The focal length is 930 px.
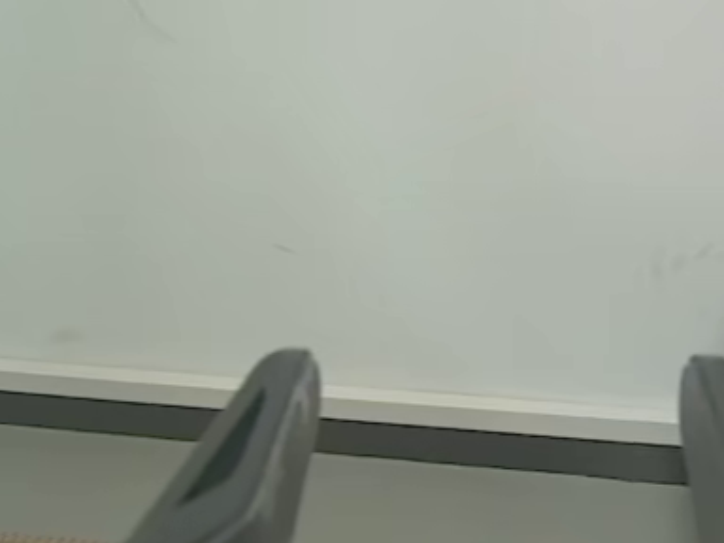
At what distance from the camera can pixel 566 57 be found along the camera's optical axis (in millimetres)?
567

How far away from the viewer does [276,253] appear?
2.305 feet

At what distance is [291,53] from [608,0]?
0.678 ft

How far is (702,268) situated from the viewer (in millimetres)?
614

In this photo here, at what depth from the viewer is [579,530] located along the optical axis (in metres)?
0.68

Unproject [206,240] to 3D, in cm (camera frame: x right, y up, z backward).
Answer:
(-11.4, 2.3, -71.4)

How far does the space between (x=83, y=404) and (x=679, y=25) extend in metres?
0.58

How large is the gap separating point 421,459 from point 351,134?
0.933ft

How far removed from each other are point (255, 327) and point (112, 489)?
0.604 feet

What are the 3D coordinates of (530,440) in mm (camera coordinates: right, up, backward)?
(135, -136, -725)

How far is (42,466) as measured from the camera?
816mm

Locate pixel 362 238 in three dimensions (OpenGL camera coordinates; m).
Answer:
(0.001, 0.024, -0.675)

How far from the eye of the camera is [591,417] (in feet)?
2.27

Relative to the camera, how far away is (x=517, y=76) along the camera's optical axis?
58.3 centimetres

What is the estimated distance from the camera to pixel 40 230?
749mm

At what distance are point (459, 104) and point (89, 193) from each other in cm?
29.1

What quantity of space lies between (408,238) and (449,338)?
9.0 cm

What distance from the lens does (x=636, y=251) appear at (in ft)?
2.04
